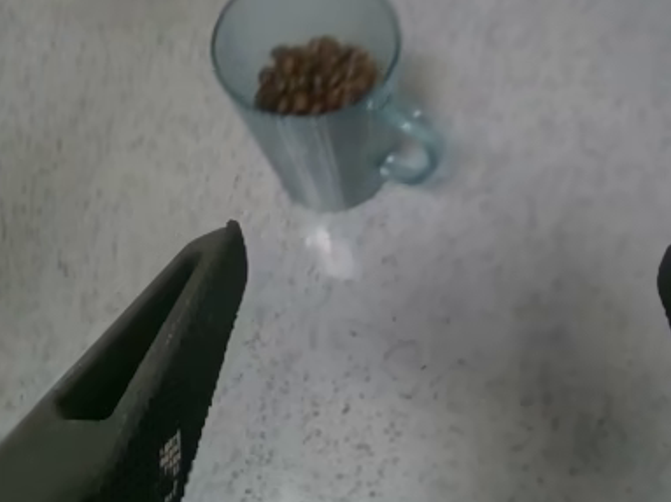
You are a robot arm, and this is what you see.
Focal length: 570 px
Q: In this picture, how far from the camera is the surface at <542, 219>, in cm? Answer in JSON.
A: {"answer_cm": 33.1}
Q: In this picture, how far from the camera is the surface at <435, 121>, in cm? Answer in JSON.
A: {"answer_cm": 36.3}
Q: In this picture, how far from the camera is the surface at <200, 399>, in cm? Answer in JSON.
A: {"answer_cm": 10.1}
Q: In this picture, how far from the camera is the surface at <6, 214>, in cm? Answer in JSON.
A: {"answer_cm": 37.4}
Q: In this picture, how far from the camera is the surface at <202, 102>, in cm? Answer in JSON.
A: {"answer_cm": 38.8}
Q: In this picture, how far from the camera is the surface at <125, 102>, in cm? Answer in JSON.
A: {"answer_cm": 39.4}
